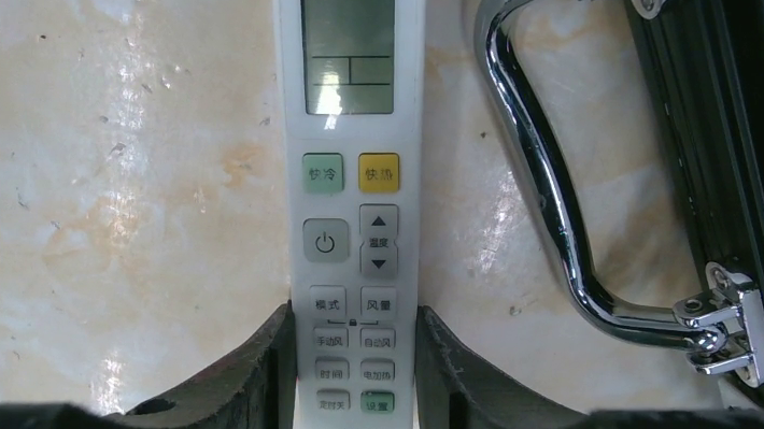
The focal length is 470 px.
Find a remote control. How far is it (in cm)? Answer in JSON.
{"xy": [350, 205], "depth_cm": 12.1}
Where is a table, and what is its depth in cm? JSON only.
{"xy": [76, 205], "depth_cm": 14.5}
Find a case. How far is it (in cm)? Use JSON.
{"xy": [733, 119], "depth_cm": 9.1}
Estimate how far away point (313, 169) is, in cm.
11.8
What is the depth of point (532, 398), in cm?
8.0
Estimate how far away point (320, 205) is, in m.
0.121
